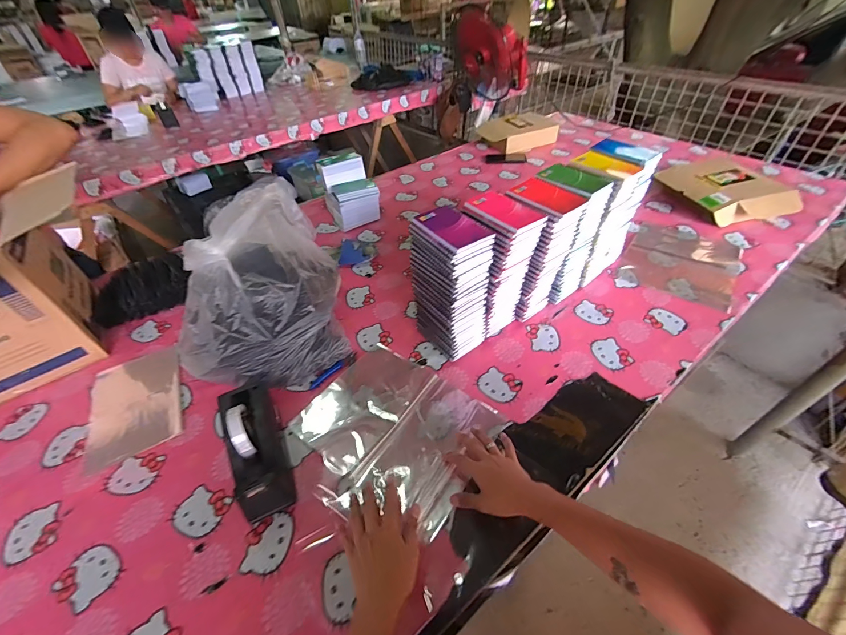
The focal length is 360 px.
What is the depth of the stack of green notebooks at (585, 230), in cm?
81.8
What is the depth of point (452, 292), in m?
0.679
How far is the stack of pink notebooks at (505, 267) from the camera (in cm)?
74.6
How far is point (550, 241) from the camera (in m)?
0.720
